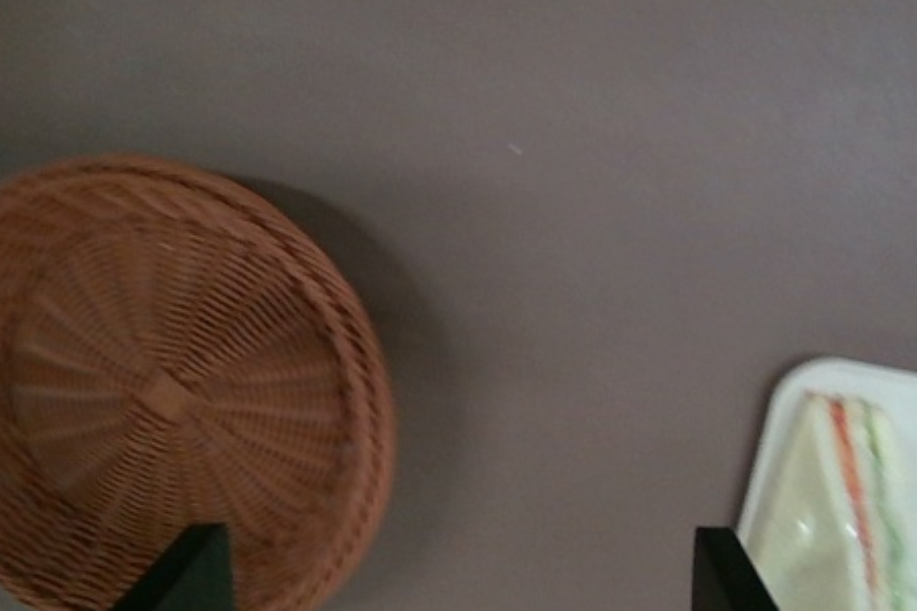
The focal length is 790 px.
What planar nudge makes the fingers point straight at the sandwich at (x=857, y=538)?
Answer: Go 20.3 cm right and 14.1 cm down.
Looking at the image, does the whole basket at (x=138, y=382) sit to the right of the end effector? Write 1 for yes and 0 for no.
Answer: 0
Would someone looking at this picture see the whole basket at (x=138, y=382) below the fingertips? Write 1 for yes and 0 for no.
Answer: 0.
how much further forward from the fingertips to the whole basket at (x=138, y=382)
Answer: Approximately 31.0 cm.
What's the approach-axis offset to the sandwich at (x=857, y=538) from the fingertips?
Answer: It's 26.5 cm.
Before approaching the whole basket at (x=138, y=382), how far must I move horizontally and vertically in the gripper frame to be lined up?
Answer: You'd move 22.2 cm left and 6.0 cm down.
